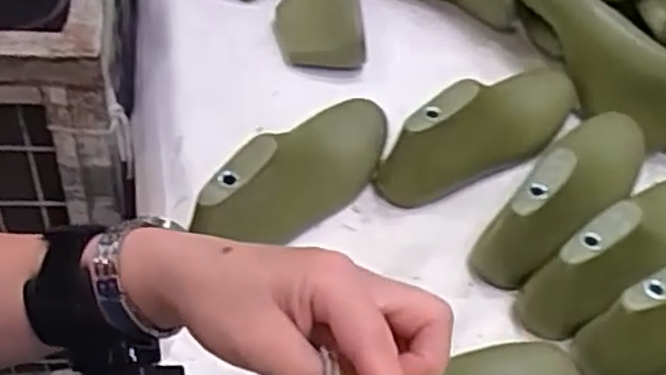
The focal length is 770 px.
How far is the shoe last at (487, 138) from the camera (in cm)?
71.2
